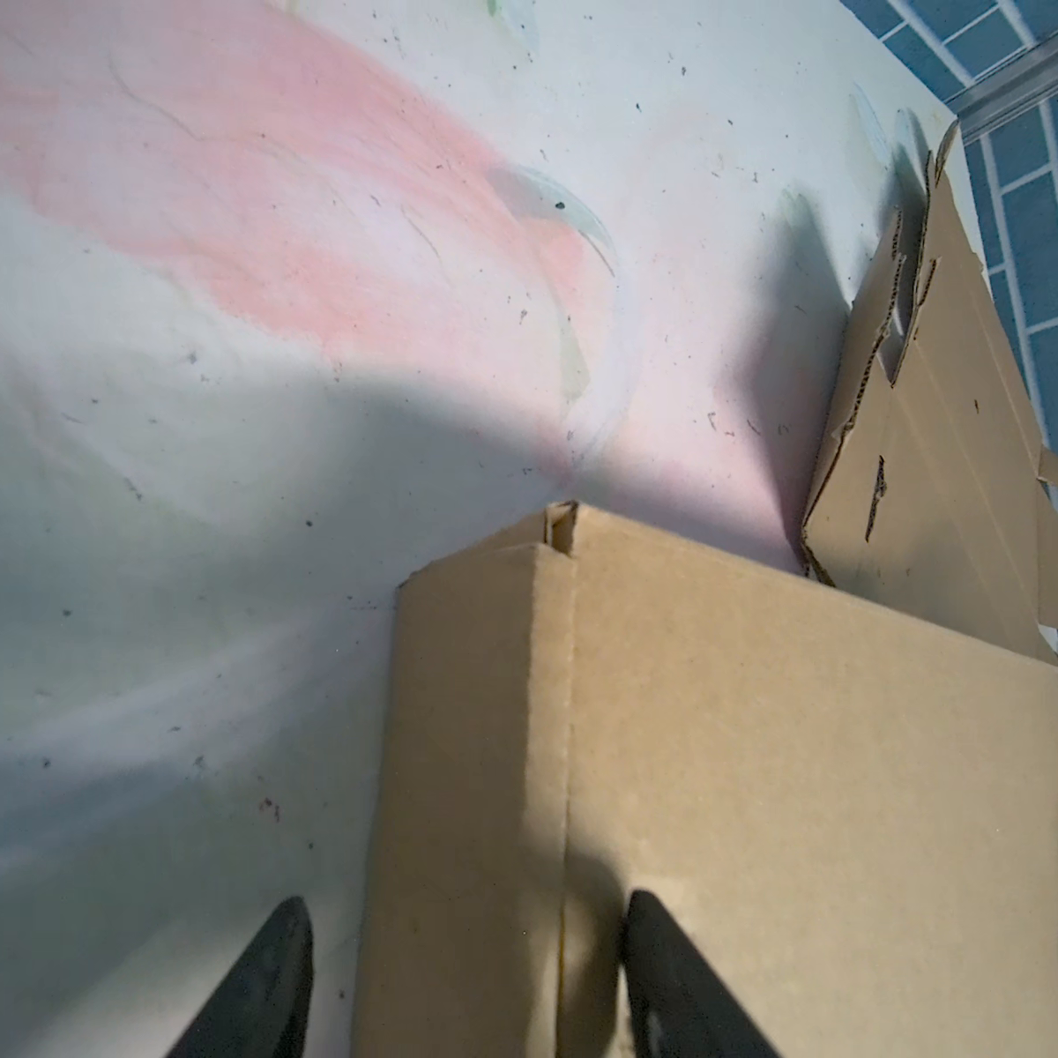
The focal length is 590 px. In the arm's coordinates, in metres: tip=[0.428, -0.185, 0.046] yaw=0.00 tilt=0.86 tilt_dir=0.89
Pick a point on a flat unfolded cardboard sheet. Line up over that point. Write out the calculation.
Flat unfolded cardboard sheet: at (938, 439)
Spot straight below the gripper: (454, 922)
Gap right in the picture ≈ 0.400 m
Gap up in the picture ≈ 0.177 m
Picture right, in the arm's axes = (cos(yaw), sin(yaw)) = (cos(0.00), sin(0.00)) = (1.000, 0.000)
Picture up, in the arm's axes = (-sin(yaw), cos(yaw)) = (0.000, 1.000)
Move = gap right × picture right + gap up × picture up = 0.400 × (1.000, 0.000) + 0.177 × (0.000, 1.000) = (0.400, 0.177) m
Goal = tip + move = (0.428, -0.185) + (0.400, 0.177) = (0.828, -0.008) m
Distance to move = √(0.400² + 0.177²) = 0.437 m
Lined up before moving (within 0.02 m)? 0.437 ≥ 0.02, so no
